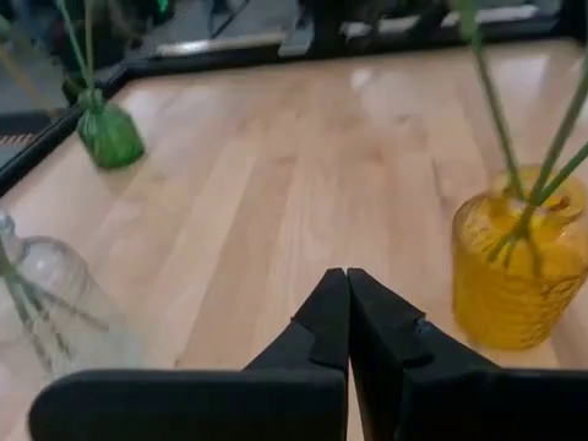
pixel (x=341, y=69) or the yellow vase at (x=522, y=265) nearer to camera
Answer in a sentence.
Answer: I'd say the yellow vase at (x=522, y=265).
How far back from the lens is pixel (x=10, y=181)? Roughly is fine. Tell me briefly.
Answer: Looks like 0.50 meters.
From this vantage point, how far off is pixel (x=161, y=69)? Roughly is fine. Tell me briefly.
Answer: Looks like 0.72 meters.
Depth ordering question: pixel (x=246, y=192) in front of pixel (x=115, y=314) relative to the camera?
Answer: No
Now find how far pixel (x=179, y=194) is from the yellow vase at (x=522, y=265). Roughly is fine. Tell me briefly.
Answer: Around 0.34 meters, point to point.
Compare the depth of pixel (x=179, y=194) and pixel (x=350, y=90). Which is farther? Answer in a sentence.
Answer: That would be pixel (x=350, y=90).
